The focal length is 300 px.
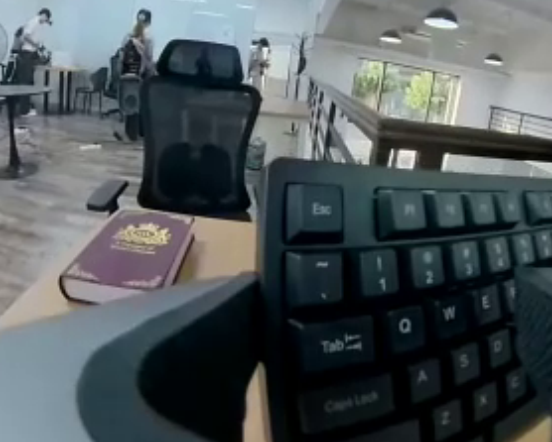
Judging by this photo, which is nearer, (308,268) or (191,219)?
(308,268)

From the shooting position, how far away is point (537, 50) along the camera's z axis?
3.875 m

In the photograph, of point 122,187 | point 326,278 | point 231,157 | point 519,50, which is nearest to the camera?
point 326,278

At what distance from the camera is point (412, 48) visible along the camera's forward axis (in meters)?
5.488

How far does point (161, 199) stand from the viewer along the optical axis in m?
1.355

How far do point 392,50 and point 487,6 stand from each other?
7.852ft

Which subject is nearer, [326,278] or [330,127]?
[326,278]

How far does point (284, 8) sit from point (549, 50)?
557.8 cm

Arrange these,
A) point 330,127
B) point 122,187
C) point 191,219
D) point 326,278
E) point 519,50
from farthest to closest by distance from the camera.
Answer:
point 519,50 > point 330,127 > point 122,187 > point 191,219 > point 326,278

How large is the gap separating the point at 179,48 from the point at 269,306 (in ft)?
4.259

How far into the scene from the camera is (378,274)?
0.105 metres

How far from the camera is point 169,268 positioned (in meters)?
0.486

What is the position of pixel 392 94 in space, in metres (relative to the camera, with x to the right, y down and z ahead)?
(2.541, -2.847, 5.986)

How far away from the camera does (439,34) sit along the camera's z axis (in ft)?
17.122

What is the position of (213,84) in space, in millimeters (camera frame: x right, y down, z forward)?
(-293, -559, 1230)

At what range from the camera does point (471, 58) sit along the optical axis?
5201mm

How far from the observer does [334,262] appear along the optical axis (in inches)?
4.18

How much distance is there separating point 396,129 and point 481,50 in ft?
23.493

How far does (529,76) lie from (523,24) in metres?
1.209

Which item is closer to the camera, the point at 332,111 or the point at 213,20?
the point at 332,111

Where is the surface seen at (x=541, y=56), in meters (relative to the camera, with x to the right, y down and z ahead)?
(5.373, -3.209, 3.840)

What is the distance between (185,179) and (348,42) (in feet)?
20.243

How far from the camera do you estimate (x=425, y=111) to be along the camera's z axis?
5.929 meters
